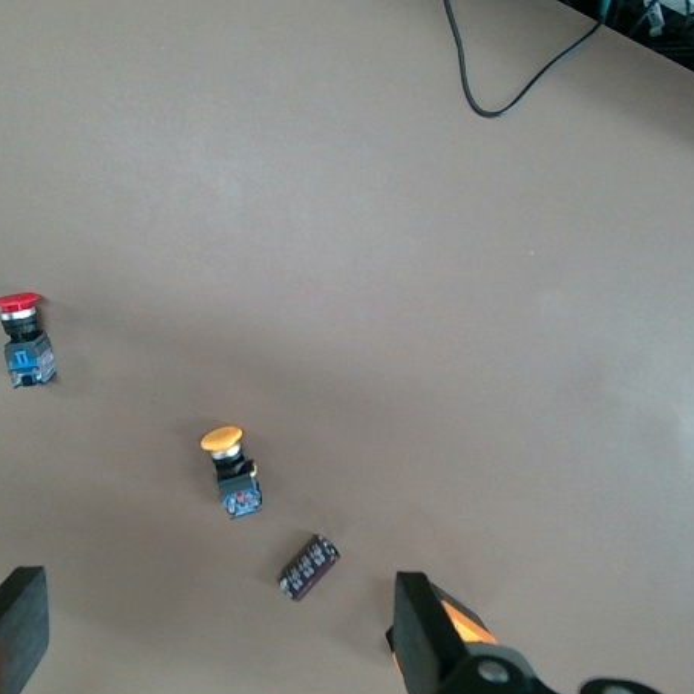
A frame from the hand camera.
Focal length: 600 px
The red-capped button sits 40.7 cm from the gripper's fingertips.
